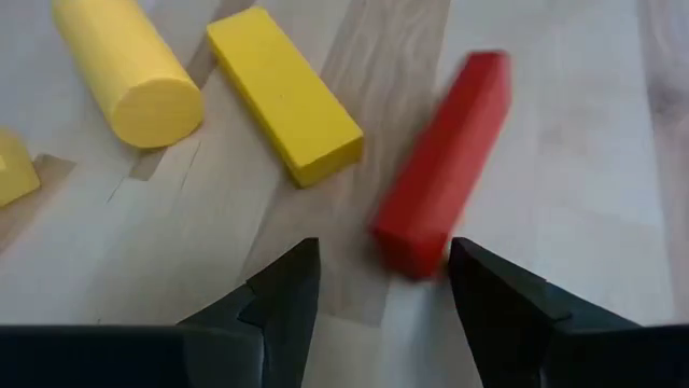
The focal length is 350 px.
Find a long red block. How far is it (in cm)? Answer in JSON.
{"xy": [420, 211], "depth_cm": 9.8}
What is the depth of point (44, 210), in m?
0.12
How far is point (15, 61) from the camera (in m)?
0.14
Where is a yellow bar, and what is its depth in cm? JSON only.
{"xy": [19, 182], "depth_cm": 11.4}
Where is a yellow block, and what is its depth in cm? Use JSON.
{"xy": [314, 133], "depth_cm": 11.4}
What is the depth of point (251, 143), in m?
0.13
